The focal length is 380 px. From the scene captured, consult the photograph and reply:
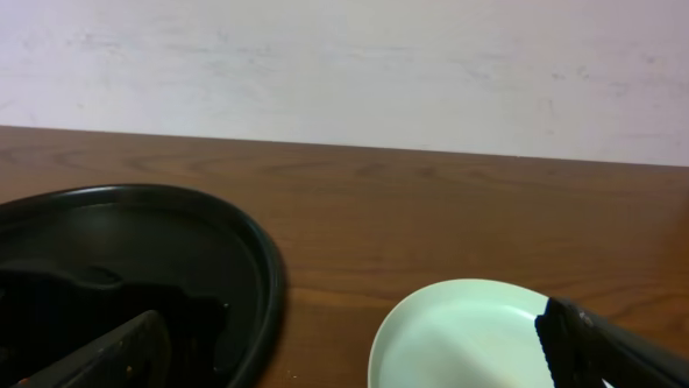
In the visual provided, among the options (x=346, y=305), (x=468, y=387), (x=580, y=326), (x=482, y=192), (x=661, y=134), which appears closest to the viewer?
(x=580, y=326)

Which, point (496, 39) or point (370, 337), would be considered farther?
point (496, 39)

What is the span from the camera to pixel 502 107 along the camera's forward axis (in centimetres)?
58.0

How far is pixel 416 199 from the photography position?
0.483m

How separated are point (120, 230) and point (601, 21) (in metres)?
0.657

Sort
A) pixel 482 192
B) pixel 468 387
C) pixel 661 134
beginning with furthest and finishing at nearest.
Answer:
pixel 661 134 → pixel 482 192 → pixel 468 387

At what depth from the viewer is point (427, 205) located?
473mm

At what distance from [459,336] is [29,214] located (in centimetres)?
43.6

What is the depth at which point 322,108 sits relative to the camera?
588 mm

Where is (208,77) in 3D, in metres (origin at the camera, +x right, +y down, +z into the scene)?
(-0.204, -0.175, 0.568)

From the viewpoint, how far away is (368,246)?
1.294 feet

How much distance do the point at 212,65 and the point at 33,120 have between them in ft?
1.081

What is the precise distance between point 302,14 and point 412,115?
218 millimetres

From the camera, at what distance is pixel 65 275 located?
1.078ft

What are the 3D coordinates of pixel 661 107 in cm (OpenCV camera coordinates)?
(48.4, -13.1, 57.3)

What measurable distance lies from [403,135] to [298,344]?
404 mm

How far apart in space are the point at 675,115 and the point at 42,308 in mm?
829

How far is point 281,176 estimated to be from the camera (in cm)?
51.5

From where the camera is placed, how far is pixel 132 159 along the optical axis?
536mm

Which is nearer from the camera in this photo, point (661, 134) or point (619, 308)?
point (619, 308)

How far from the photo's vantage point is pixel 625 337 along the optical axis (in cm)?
7.1

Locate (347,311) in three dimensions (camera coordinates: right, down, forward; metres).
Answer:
(0.003, 0.098, 0.315)

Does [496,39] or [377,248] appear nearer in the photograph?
[377,248]
